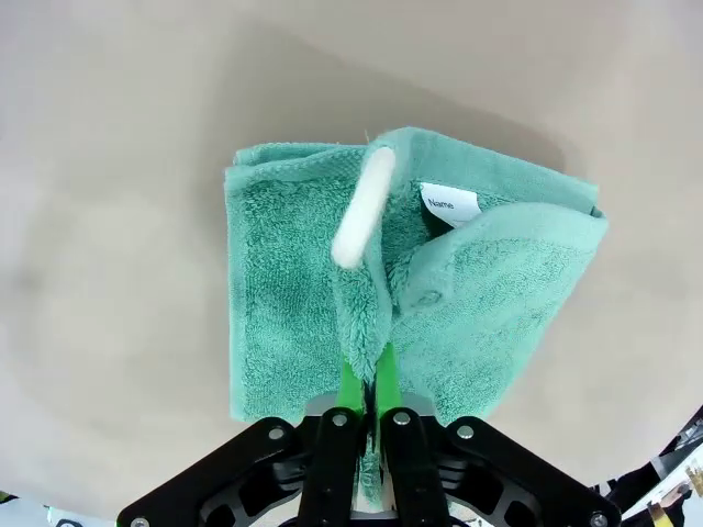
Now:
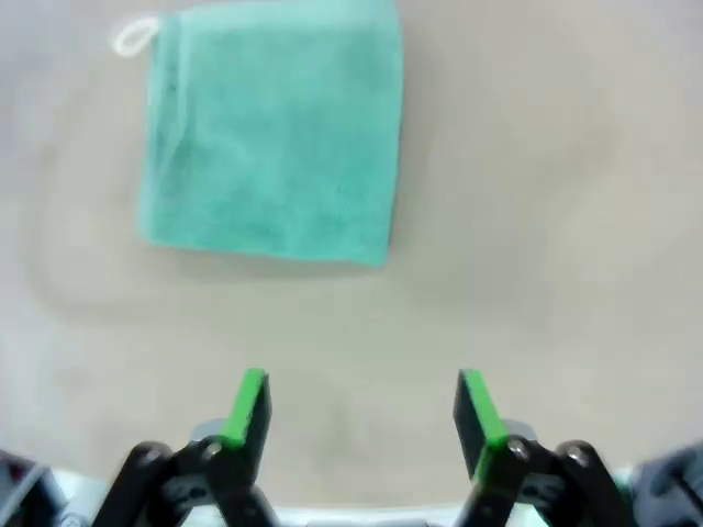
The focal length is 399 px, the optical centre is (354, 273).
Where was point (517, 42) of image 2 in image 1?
[629, 243]
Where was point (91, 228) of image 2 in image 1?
[97, 375]
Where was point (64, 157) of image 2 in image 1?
[43, 294]
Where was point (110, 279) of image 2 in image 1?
[125, 418]
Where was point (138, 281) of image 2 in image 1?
[163, 425]
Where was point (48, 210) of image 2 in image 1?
[29, 343]
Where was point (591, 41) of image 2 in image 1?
[682, 238]
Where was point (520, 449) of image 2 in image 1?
on the gripper
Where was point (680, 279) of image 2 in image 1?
[647, 402]
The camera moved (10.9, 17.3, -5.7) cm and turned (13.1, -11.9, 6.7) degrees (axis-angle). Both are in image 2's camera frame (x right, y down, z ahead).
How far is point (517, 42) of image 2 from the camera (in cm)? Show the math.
In image 1: (629, 243)
Lens distortion: too large to triangulate
Depth ≈ 24.2 cm
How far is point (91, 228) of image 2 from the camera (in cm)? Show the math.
In image 1: (97, 375)
Lens distortion: too large to triangulate
Depth ≈ 28.2 cm
